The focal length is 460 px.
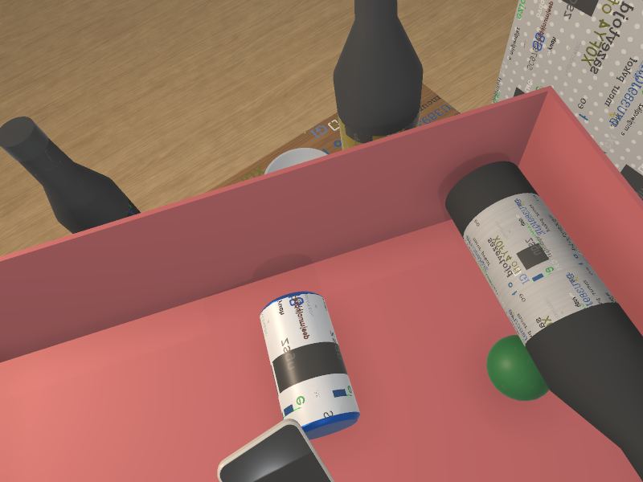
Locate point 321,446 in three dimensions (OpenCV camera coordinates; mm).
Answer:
(0, 190, 423)

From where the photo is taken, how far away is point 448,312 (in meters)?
0.469

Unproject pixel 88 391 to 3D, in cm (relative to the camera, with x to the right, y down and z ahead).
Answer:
(-24.3, 15.7, 47.7)

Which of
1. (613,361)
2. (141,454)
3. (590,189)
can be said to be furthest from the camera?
(141,454)

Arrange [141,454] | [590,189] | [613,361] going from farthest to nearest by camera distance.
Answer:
[141,454] → [590,189] → [613,361]

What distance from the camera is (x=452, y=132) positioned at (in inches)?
15.24

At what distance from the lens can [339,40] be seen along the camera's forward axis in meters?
2.096

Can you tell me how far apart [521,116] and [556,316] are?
0.174 m

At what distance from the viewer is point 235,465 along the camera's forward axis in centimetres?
34.5

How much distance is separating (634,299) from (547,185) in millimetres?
123

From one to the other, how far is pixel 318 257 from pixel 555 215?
0.239 metres

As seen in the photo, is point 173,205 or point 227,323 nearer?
point 173,205

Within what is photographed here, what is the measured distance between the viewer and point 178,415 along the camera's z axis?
0.453 m

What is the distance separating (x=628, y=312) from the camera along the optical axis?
364 mm

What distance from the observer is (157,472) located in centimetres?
43.0

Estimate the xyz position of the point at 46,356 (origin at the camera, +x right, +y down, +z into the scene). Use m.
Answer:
(-0.302, 0.126, 0.502)

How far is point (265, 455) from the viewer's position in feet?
1.144

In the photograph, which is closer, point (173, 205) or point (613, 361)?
point (613, 361)

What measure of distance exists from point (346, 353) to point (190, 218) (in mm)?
204

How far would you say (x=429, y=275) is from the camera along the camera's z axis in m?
0.491

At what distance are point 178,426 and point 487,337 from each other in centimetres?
31.5

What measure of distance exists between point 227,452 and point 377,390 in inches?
6.01

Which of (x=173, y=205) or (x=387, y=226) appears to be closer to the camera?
(x=173, y=205)
